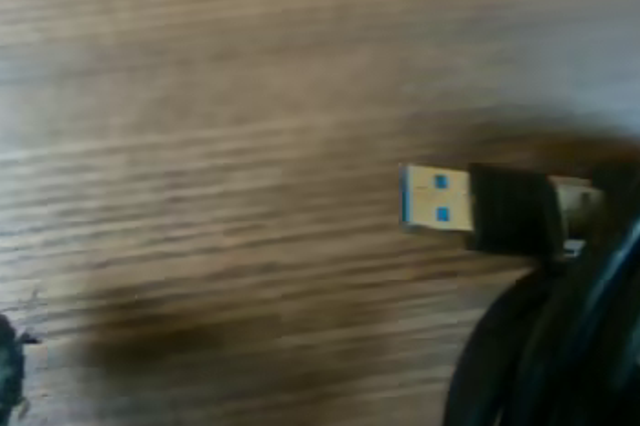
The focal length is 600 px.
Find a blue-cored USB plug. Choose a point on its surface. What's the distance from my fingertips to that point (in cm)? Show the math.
Where the fingertips would meet: pixel (276, 352), depth ≈ 9.5 cm
Blue-cored USB plug: pixel (445, 200), depth ≈ 12.0 cm
Ahead = object depth − fingertip depth = 12.0 − 9.5 = 2.5 cm
Right of the fingertips ≈ 3.4 cm
Down from the fingertips ≈ -2.2 cm
Straight-line distance = √(ahead² + right² + down²) = √(2.5² + 3.4² + (-2.2)²) = 4.8 cm
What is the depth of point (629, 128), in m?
0.129
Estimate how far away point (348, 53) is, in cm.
12.2
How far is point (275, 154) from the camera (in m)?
0.120
